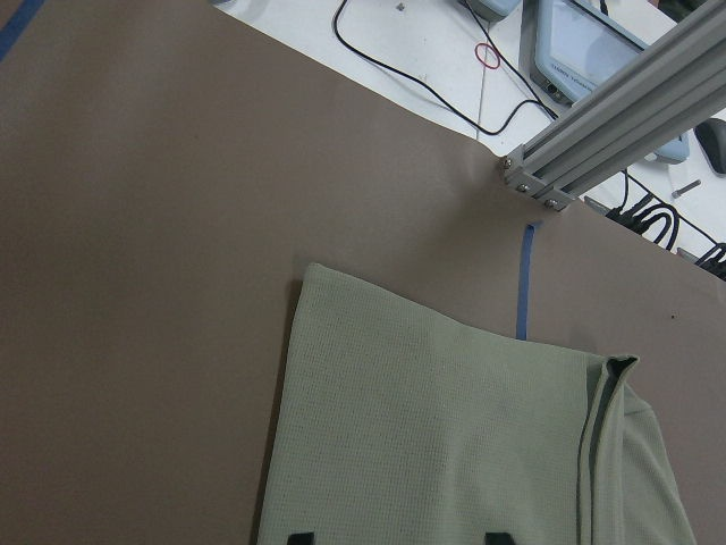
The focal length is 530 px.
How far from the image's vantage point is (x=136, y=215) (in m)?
0.31

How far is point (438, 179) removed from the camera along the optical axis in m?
0.44

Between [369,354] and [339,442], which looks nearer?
[339,442]

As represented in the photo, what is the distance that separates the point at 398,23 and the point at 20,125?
0.48m

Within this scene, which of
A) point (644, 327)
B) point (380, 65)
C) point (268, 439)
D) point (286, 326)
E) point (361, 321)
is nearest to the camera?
point (268, 439)

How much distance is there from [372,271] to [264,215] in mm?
85

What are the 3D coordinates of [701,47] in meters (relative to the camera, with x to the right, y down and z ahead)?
(0.210, -0.142, 0.325)

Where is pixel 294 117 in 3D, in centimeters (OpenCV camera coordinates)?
(-5.1, -11.7, 39.1)

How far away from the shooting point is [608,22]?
84.5 cm

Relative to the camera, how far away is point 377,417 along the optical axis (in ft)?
1.10

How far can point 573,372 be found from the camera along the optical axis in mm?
428

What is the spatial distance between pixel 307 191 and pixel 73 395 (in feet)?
0.64

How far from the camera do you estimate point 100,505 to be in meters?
0.25

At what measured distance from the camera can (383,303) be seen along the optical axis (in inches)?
14.49

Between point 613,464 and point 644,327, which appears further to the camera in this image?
point 644,327

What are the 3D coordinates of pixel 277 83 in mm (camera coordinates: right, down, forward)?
(-65, -144, 395)

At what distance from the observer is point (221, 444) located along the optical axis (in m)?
0.29

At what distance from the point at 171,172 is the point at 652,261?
1.520 ft

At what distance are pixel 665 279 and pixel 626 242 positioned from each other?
0.189 feet

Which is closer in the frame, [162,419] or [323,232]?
[162,419]

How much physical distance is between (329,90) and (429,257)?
15.4cm

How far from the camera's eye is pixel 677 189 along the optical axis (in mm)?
803

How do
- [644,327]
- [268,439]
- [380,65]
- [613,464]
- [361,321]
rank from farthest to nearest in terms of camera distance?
[380,65]
[644,327]
[613,464]
[361,321]
[268,439]
